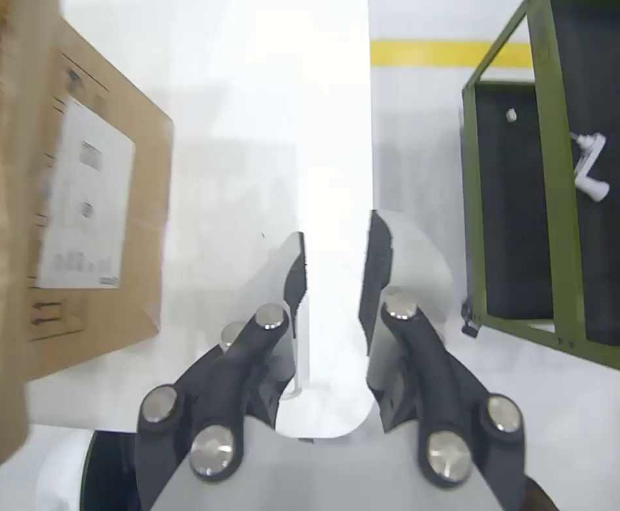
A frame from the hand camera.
[request] What's the distance to the point at column 179, row 406 from the camera position in metres? Digits only.
[reply] 0.074
[request] What's the distance to the point at column 451, row 190 from the camera position in metres? Digits only.
[reply] 0.916
[request] What's the distance to the point at column 311, row 135 from the camera position in metres? Digits only.
[reply] 0.334
